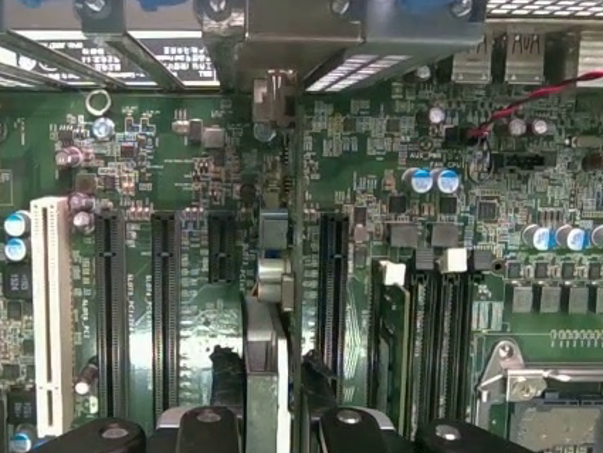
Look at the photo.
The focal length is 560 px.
[request] Estimate how far from the lens the point at column 368, row 448 is. A rough figure will do.
[reply] approx. 4 in
[request] Which is closer to the camera if you compare the point at column 467, row 47 and the point at column 532, row 205?
[reply] the point at column 467, row 47
[request] How far away from the viewer does the point at column 80, row 223 sit? A rough figure will do.
[reply] approx. 7 in
[request] I'd like the distance from the camera to the point at column 440, row 445. A rough figure will do.
[reply] approx. 4 in
[request] Estimate how far from the lens the point at column 73, row 95 is. A rough figure will do.
[reply] approx. 8 in
